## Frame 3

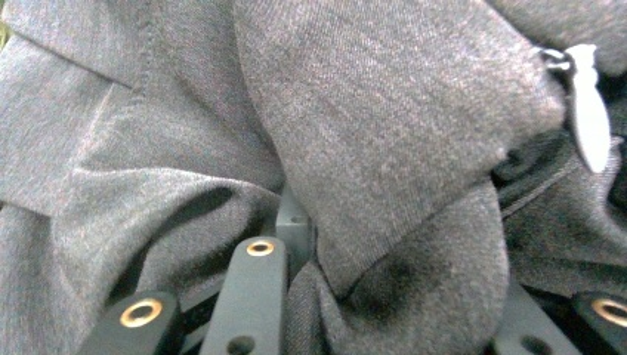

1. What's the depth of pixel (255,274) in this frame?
That's 6.9 cm.
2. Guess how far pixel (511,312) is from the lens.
That's 6.0 cm.
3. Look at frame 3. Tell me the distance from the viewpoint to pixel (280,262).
It's about 7.2 cm away.
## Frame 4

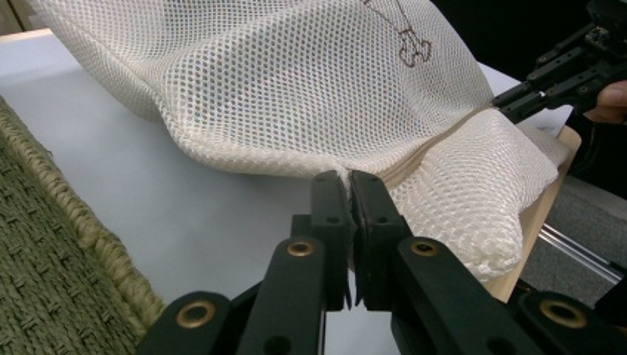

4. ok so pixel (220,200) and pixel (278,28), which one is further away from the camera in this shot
It would be pixel (220,200).
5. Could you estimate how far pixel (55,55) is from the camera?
Roughly 33.0 cm.
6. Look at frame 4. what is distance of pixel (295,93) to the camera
That's 19.2 cm.
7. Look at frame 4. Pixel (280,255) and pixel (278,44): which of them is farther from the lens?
Farther: pixel (278,44)
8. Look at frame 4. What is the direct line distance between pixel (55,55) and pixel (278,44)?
Somewhere around 28.8 cm.
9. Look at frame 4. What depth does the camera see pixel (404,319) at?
Maybe 7.2 cm.
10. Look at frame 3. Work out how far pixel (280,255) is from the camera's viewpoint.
7.4 cm or so.
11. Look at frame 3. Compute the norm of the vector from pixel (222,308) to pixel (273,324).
That's roughly 1.1 cm.
